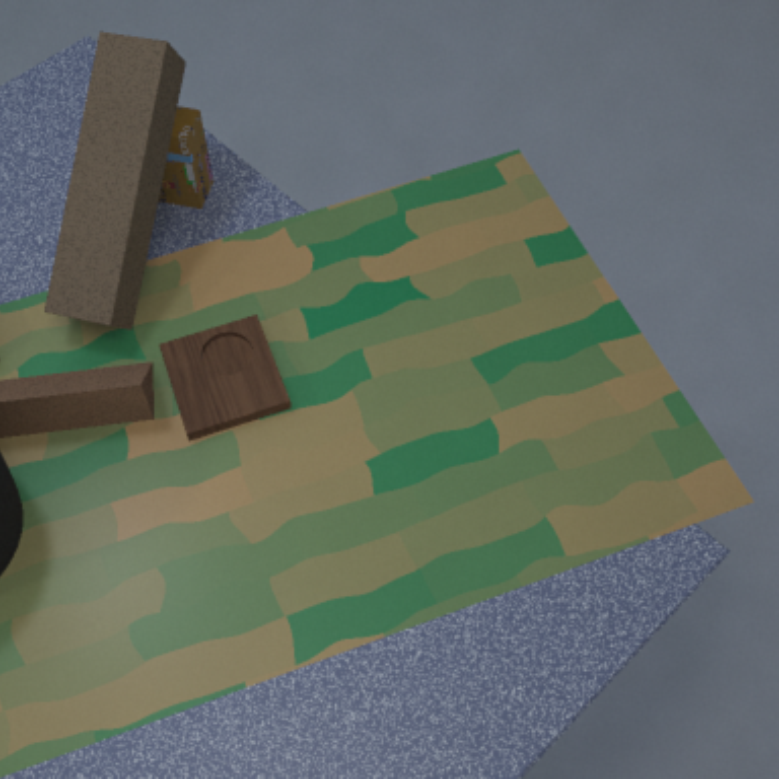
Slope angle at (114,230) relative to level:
31 degrees
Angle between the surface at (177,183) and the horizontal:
90 degrees
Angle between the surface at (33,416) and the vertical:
0 degrees
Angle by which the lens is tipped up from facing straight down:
31 degrees
